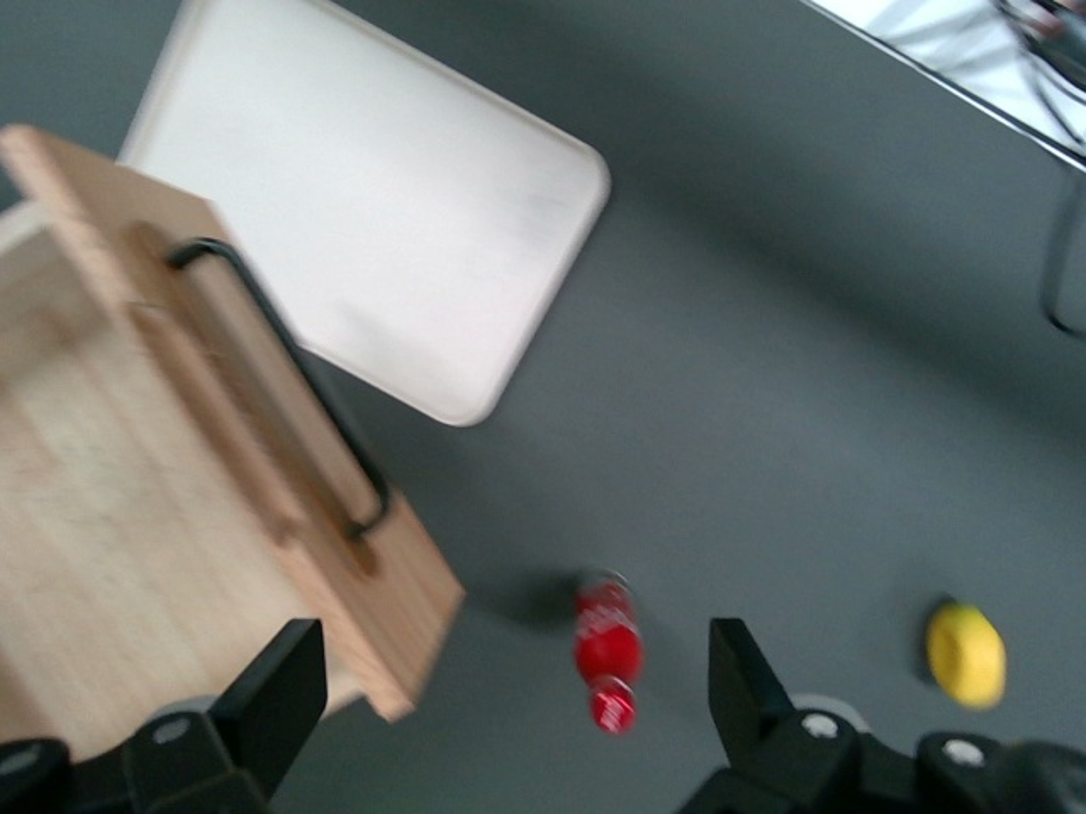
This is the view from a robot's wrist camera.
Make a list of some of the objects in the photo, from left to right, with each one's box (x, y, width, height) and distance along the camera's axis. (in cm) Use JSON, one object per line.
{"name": "wooden drawer box", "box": [0, 127, 462, 633], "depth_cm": 39.7}
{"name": "white tray", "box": [122, 0, 485, 426], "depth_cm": 57.0}
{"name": "red bottle", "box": [574, 571, 69, 163], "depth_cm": 47.7}
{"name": "yellow lemon", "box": [926, 602, 80, 107], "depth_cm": 55.9}

